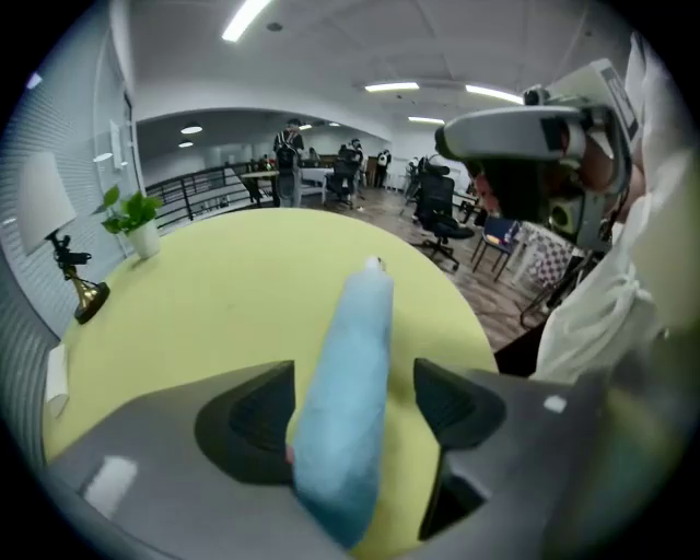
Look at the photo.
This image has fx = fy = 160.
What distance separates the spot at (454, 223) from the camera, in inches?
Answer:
55.0 in
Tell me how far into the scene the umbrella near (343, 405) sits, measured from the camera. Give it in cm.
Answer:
10.6 cm
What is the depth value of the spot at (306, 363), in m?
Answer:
0.179 m
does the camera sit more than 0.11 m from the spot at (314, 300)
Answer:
Yes
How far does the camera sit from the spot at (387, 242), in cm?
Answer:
41.3 cm
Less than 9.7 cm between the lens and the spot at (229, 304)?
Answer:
No
